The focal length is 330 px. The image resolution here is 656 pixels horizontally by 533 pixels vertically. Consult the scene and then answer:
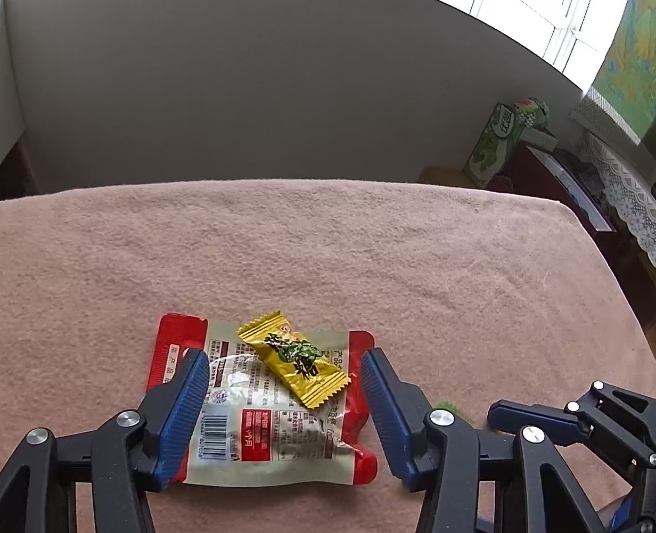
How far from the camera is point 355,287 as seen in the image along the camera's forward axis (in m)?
0.185

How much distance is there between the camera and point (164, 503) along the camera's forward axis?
0.091m

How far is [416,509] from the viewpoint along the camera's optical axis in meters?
0.114

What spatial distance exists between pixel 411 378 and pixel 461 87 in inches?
29.42

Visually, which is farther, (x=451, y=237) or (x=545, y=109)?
(x=545, y=109)

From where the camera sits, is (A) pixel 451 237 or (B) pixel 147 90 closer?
(A) pixel 451 237

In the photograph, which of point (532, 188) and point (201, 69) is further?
point (532, 188)

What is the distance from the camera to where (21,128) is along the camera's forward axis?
381 millimetres

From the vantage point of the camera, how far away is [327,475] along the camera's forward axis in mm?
110

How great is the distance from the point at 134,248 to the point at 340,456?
0.150 m

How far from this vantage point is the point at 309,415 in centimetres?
11.9

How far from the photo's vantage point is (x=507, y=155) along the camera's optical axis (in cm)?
72.8

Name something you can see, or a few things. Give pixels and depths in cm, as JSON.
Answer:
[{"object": "yellow candy", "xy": [294, 360], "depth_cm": 13.1}, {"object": "green carton", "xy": [499, 145], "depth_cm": 74.4}, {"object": "pink cloth", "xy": [291, 246], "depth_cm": 19.2}]

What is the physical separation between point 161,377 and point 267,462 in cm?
5.8

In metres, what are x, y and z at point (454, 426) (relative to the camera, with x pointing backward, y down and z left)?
(-0.076, 0.042, -0.035)

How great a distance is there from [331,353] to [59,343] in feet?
0.433

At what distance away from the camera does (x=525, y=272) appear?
24.3 centimetres

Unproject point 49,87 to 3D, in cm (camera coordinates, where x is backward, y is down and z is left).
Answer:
(-36.4, -33.7, 49.0)
